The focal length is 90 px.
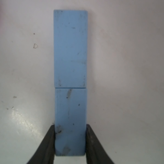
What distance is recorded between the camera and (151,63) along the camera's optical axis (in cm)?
10.7

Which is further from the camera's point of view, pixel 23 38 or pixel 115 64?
pixel 115 64

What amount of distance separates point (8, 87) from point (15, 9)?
0.068 m

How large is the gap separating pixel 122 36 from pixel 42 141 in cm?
11.5

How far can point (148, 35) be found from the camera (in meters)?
0.103

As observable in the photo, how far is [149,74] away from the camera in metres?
0.108

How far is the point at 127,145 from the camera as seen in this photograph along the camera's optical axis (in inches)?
4.49

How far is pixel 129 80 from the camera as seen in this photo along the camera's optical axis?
0.105 meters

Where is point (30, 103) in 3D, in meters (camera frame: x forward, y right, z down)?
(0.089, -0.053, 0.020)

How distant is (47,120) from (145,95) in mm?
110

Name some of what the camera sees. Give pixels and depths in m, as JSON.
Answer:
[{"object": "blue block", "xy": [71, 121], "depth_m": 0.084}]

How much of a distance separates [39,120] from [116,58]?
0.101 metres

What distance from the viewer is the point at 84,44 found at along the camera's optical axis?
79 millimetres

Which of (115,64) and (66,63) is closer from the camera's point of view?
(66,63)

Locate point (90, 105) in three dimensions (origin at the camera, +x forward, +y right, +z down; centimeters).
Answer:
(10.0, 0.8, 2.3)

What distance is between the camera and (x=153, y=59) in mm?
107

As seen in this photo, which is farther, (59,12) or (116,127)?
(116,127)

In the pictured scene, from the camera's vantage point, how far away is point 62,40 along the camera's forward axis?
0.075 m
